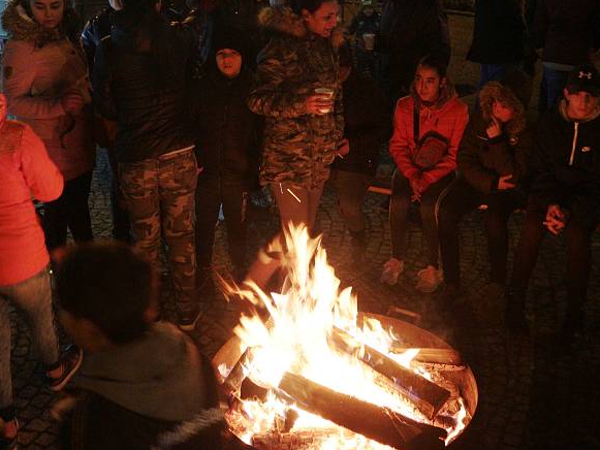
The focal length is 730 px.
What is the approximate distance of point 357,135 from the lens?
219 inches

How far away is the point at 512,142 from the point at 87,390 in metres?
3.98

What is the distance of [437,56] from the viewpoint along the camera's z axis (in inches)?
214

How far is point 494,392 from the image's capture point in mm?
4421

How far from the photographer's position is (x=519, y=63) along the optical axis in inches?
310

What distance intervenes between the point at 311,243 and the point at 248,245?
1.01 m

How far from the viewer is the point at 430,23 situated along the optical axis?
7144 mm

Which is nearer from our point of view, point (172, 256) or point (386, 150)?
point (172, 256)

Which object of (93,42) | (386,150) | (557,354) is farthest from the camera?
(386,150)

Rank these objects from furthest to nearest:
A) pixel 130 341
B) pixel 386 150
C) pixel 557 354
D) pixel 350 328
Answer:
pixel 386 150 → pixel 557 354 → pixel 350 328 → pixel 130 341

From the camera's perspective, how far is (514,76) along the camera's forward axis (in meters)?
5.29

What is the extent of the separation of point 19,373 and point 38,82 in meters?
1.84

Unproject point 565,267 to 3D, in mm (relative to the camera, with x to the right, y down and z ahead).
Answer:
(2201, 355, 6055)

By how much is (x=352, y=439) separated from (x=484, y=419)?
119 centimetres

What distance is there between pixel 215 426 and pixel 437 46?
221 inches

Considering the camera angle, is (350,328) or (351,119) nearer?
(350,328)

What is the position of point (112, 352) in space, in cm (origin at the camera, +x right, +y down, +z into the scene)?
(-58, 39, 222)

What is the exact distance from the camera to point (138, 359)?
7.29 ft

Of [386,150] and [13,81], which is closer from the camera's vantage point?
[13,81]

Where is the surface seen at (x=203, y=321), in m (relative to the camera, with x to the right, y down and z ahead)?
(-0.68, 0.69, 5.17)

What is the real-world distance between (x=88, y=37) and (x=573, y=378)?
4.41m

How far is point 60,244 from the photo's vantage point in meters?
5.11

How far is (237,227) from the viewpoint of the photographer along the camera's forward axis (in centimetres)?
545
